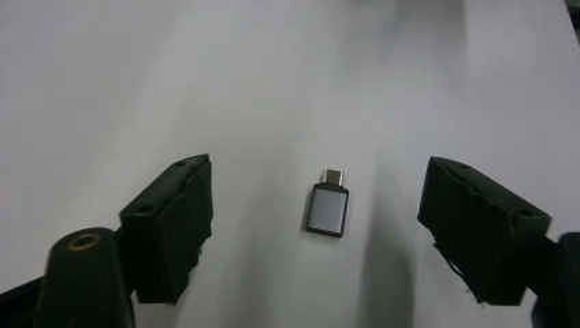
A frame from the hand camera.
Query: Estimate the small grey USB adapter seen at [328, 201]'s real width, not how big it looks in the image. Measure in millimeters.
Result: Around 14 millimeters.
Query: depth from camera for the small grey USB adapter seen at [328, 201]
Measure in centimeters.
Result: Around 11.5 centimeters.
